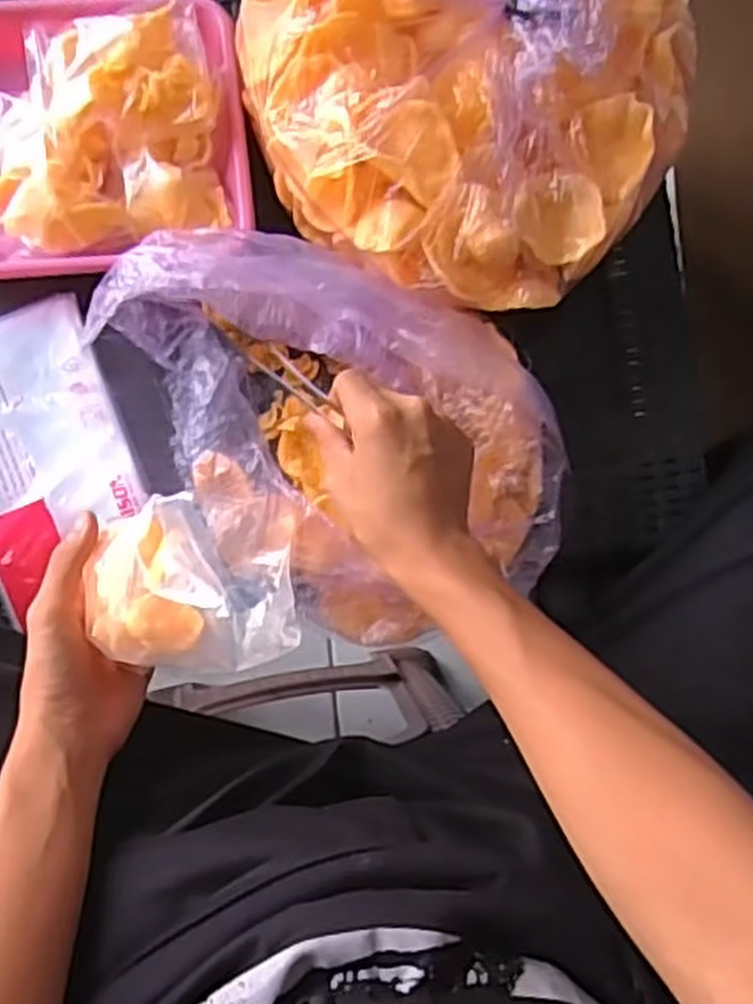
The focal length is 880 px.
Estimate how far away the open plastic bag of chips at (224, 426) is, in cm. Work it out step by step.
Edge pixels: (156, 234), (409, 643)
True size ≈ 30.0 cm
Apparent size = √((409 - 156)² + (643 - 234)²) = 481 px
Depth = focal length · true size / apparent size = 880 · 30.0 / 481 = 54.9 cm
